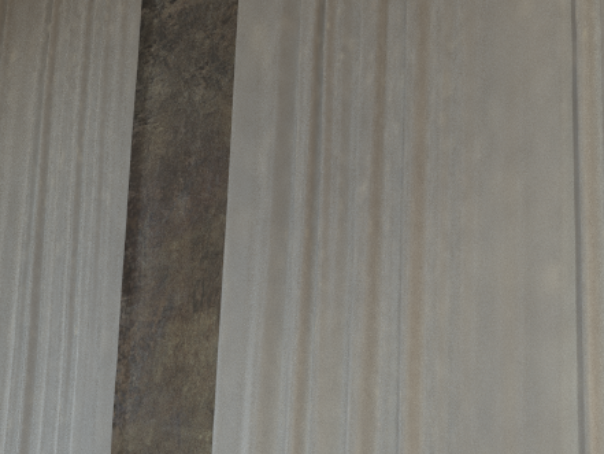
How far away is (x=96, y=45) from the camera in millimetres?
9951

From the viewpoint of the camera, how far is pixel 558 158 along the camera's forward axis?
7111mm

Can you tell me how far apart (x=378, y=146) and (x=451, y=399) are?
1.83 metres

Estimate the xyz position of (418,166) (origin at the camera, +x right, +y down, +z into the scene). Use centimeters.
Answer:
(72, -36, 765)

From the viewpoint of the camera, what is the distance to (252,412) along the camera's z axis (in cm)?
766

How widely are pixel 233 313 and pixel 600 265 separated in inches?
100

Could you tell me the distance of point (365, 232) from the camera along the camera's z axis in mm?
7674

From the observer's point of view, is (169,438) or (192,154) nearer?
(169,438)

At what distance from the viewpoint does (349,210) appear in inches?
312

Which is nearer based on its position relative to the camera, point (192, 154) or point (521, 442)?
point (521, 442)

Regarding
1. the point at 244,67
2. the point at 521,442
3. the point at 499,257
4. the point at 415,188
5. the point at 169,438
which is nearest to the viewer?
the point at 521,442

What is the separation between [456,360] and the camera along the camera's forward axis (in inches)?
275

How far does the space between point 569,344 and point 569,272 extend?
1.41 ft

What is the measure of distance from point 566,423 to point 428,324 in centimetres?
114

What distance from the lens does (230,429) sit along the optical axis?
25.4 feet

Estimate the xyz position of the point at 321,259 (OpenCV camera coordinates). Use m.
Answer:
(0.12, 0.21, 7.82)

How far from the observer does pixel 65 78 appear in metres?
9.99

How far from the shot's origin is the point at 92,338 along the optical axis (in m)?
8.83

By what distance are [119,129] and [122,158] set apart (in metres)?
0.25

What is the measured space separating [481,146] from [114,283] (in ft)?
9.78

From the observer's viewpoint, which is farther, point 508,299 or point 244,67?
point 244,67

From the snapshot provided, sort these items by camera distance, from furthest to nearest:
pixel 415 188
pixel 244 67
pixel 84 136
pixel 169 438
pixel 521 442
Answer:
1. pixel 84 136
2. pixel 244 67
3. pixel 169 438
4. pixel 415 188
5. pixel 521 442

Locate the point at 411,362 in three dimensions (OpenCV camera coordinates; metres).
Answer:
(0.65, 0.79, 7.11)
